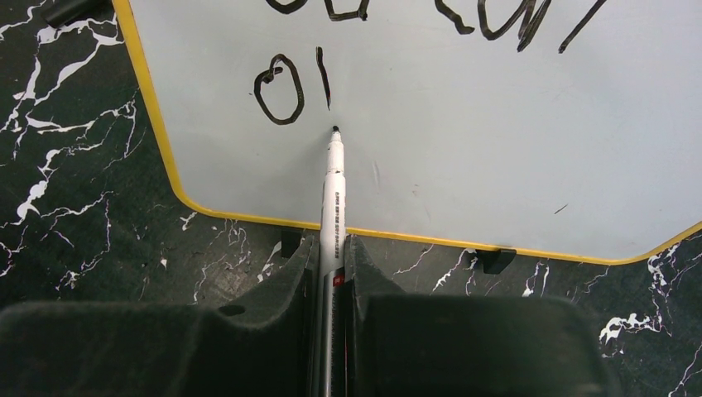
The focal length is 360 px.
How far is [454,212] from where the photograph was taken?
235mm

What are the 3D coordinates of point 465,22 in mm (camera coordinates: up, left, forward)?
(71, -45, 141)

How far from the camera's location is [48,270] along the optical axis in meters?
0.247

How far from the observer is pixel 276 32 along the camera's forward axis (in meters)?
0.147

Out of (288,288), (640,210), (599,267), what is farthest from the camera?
(599,267)

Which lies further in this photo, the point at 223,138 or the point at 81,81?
the point at 81,81

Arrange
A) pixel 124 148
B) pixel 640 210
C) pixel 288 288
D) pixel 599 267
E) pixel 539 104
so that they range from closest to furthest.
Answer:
pixel 288 288 → pixel 539 104 → pixel 640 210 → pixel 124 148 → pixel 599 267

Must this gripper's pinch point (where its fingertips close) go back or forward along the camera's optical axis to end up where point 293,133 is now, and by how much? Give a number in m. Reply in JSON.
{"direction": "forward", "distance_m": 0.038}

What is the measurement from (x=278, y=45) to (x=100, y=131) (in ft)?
0.590

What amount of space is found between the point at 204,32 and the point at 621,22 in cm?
16.8

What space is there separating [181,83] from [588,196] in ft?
0.785

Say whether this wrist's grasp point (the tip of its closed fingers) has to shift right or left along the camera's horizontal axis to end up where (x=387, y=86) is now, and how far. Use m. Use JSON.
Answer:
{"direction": "right", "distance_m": 0.024}

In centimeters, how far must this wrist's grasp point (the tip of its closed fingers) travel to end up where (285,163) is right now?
7.4

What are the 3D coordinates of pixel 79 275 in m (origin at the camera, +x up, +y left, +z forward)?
(-0.051, 0.192, 0.250)

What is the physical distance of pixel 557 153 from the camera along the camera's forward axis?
0.195 meters

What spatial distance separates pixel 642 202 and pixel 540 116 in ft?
0.370

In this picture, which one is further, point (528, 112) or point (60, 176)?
point (60, 176)

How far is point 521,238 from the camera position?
0.258 meters

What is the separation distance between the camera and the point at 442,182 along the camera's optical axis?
8.42 inches

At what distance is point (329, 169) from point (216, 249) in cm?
14.7

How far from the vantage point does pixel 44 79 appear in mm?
247

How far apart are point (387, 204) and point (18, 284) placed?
0.258 m

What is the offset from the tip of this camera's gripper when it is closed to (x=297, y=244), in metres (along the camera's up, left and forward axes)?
(-0.013, 0.032, 0.115)

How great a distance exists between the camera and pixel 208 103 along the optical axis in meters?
0.174

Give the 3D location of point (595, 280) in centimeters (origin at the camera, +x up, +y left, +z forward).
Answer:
(-6.9, -21.6, 31.5)

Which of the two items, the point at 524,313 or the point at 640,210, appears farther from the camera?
the point at 640,210

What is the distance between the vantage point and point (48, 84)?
9.74 inches
